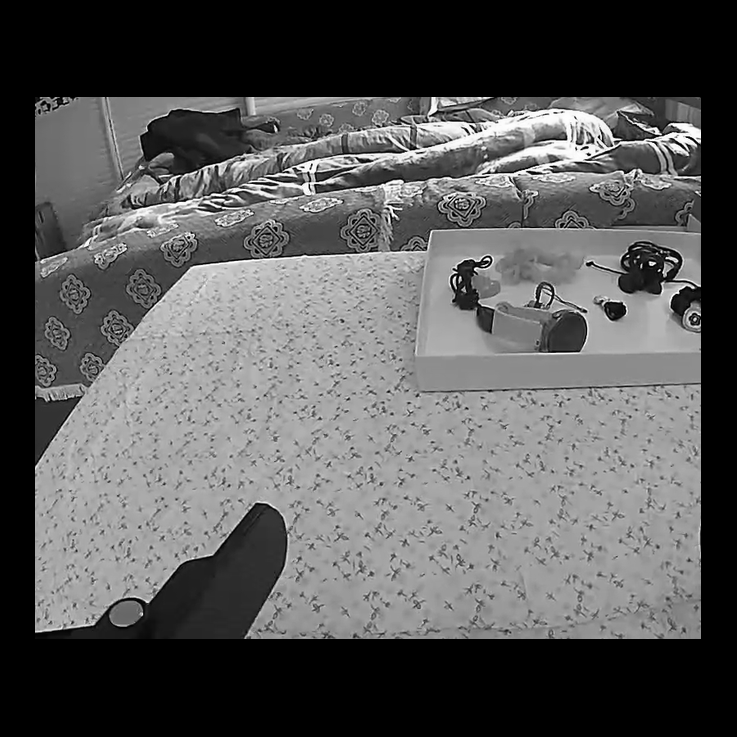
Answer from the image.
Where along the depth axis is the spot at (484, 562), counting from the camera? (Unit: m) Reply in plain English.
The picture puts the spot at (484, 562) at a depth of 0.263 m.

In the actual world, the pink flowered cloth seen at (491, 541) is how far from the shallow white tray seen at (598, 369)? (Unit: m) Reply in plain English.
Measured point to point, the pink flowered cloth seen at (491, 541) and the shallow white tray seen at (598, 369) are 0.160 m apart.

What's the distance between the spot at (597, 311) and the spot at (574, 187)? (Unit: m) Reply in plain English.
The estimated distance from the spot at (574, 187) to the spot at (597, 311) is 0.480 m.

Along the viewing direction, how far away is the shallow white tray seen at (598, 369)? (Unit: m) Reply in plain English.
The depth of the shallow white tray seen at (598, 369) is 0.348 m.

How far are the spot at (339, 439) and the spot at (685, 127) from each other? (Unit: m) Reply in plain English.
Measured in 3D, the distance from the spot at (339, 439) to the spot at (685, 127) is 1.686 m.

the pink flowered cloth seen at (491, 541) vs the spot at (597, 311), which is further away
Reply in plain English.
Of the pink flowered cloth seen at (491, 541) and the spot at (597, 311), the one sitting further away is the spot at (597, 311).

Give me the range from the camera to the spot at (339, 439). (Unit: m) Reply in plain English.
The range from the camera to the spot at (339, 439) is 0.360 m.

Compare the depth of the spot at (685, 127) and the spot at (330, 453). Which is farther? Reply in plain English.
In this photo, of the spot at (685, 127) and the spot at (330, 453), the more distant one is the spot at (685, 127).

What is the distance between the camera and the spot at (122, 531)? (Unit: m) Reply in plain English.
The depth of the spot at (122, 531) is 0.318 m.

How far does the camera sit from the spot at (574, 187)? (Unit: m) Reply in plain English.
The spot at (574, 187) appears at a camera distance of 0.808 m.

